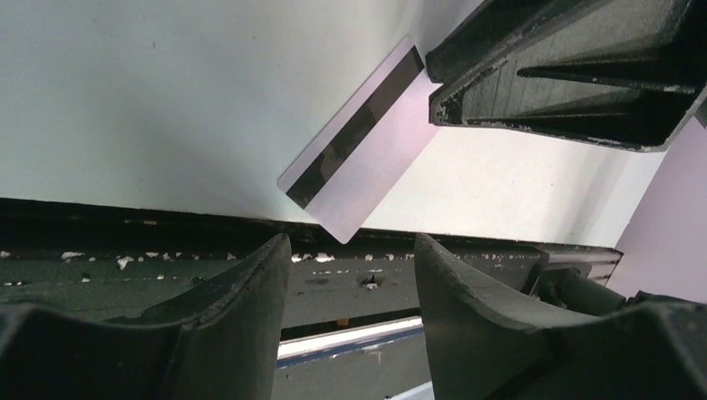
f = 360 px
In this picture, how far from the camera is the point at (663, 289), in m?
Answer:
Estimated at 0.602 metres.
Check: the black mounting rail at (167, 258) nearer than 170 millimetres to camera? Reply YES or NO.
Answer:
YES
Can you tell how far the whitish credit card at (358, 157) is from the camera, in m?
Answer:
About 0.161 metres from the camera.
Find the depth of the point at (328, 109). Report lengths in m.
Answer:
0.142 metres from the camera.
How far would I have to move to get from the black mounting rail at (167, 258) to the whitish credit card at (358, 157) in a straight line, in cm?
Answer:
Approximately 8.6 centimetres.
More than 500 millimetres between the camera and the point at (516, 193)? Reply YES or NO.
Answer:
NO
